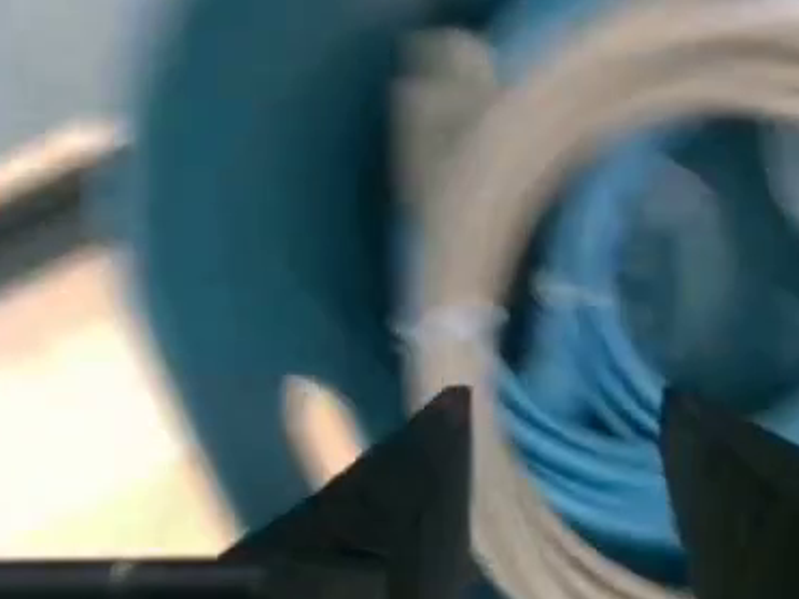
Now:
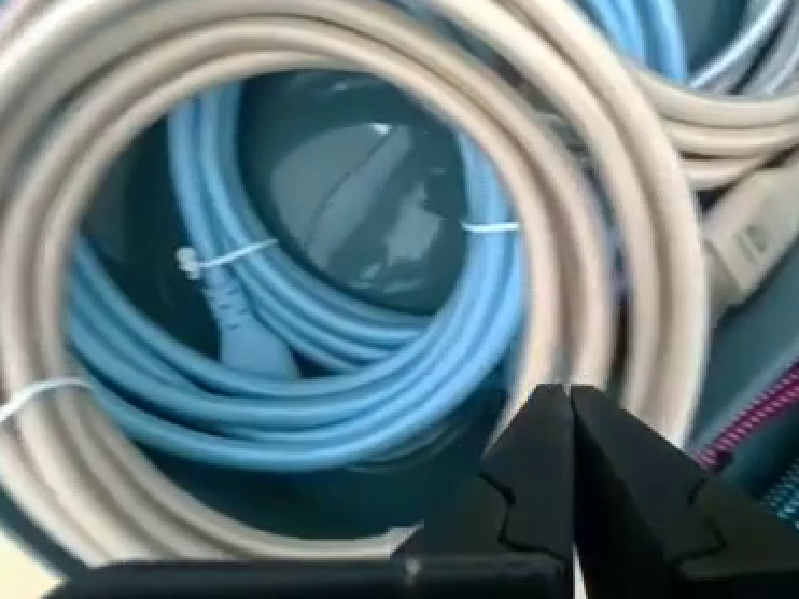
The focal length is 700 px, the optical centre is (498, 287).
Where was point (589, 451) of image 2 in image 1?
on the gripper
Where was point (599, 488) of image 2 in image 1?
on the gripper
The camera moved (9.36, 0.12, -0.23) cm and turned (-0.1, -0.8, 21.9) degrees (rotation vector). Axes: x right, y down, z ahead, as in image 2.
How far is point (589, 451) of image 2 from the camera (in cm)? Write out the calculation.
In image 1: it moves with the camera, so can't triangulate
Depth ≈ 8.6 cm
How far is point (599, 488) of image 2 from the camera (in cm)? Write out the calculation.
In image 1: it moves with the camera, so can't triangulate
Depth ≈ 8.2 cm
